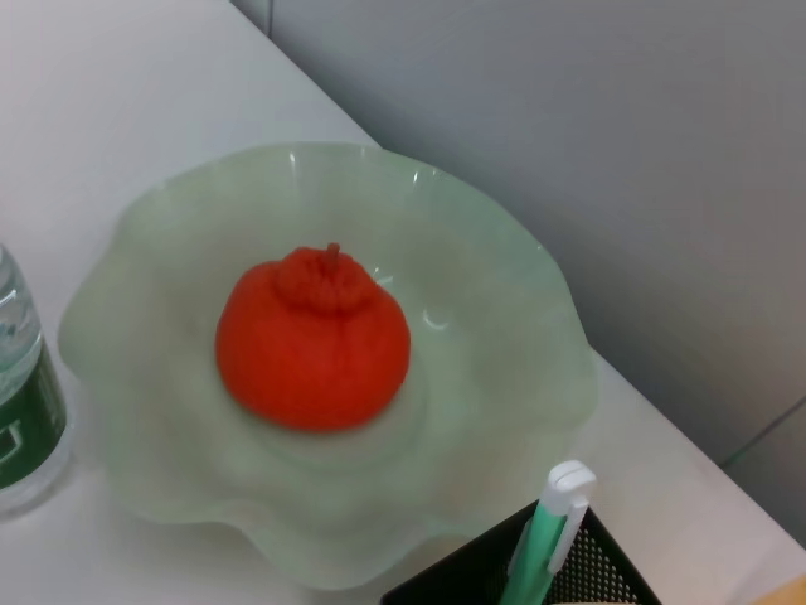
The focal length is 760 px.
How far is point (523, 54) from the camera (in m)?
0.382
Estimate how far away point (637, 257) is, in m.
0.397
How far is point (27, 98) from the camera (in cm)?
43.5
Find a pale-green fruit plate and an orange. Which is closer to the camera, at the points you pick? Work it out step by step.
Pale-green fruit plate: at (504, 290), depth: about 37.3 cm
Orange: at (314, 340), depth: about 31.8 cm
Compare the depths: 31.8 < 37.3
Answer: orange
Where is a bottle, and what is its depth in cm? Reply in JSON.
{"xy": [19, 402], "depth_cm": 25.3}
